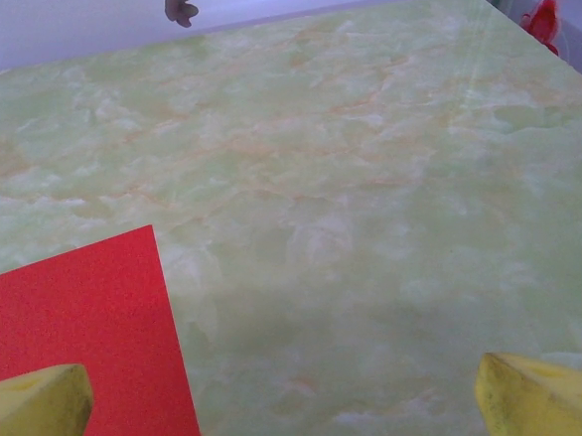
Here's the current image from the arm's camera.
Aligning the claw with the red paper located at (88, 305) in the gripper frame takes 9.4 cm left and 4.4 cm down.
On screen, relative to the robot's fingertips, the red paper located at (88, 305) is higher.
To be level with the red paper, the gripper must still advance 8.8 cm.
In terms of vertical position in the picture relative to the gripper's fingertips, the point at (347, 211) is further up.
